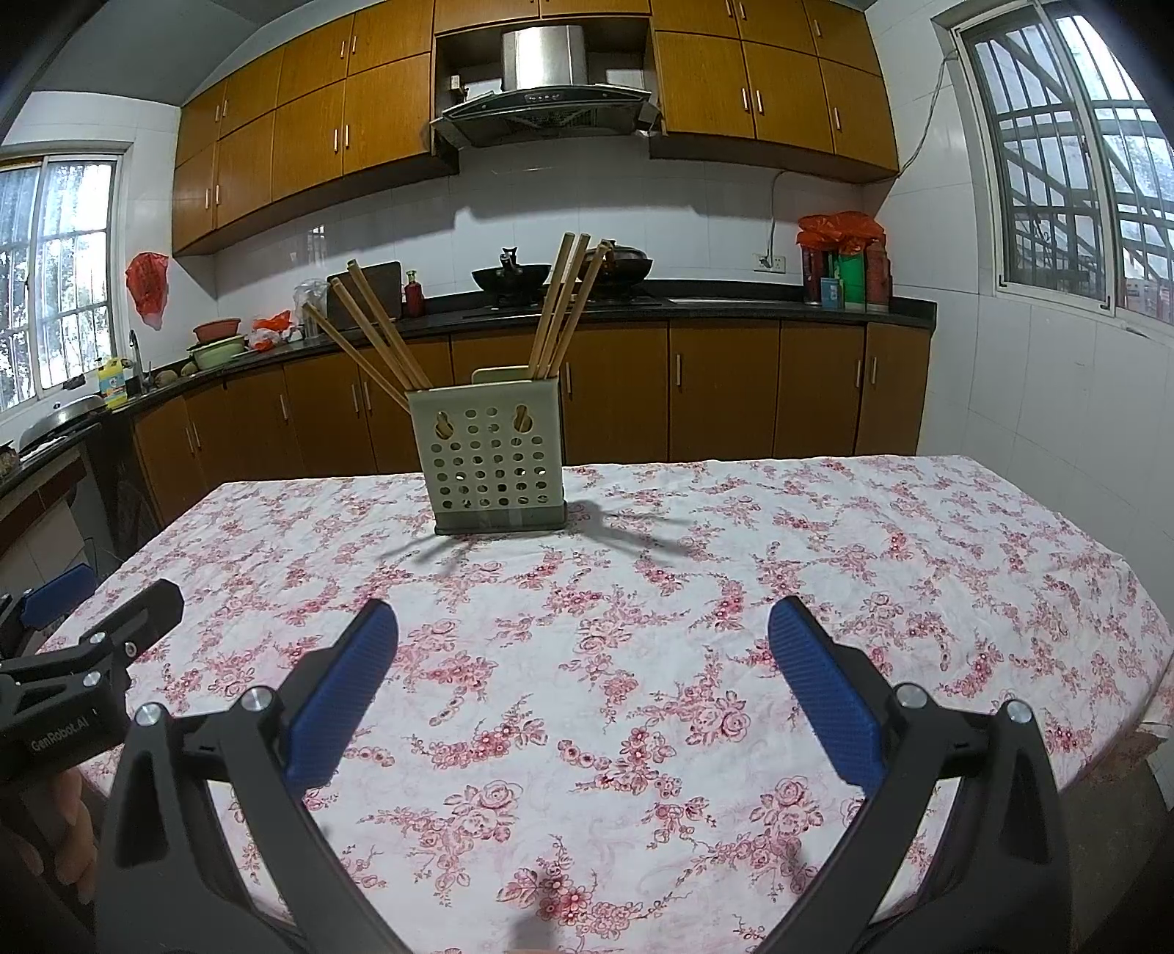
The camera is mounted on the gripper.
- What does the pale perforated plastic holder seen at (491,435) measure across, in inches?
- about 5.1 in
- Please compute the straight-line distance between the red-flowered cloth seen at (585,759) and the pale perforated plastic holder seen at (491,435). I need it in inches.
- about 10.7 in
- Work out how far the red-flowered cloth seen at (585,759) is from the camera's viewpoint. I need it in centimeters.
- about 20.3 cm
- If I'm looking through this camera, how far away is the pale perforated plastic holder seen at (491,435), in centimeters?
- about 38.5 cm
